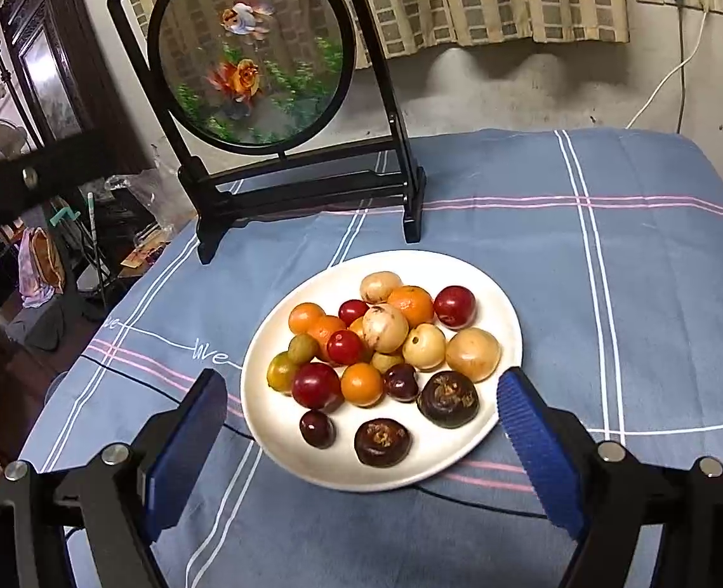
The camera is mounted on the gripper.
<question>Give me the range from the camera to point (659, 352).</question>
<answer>261 mm</answer>
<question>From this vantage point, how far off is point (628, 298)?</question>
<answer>308 mm</answer>
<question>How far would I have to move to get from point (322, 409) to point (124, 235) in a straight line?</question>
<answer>1670 mm</answer>
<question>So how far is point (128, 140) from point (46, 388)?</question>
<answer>1369 mm</answer>
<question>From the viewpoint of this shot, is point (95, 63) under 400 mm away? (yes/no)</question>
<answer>no</answer>
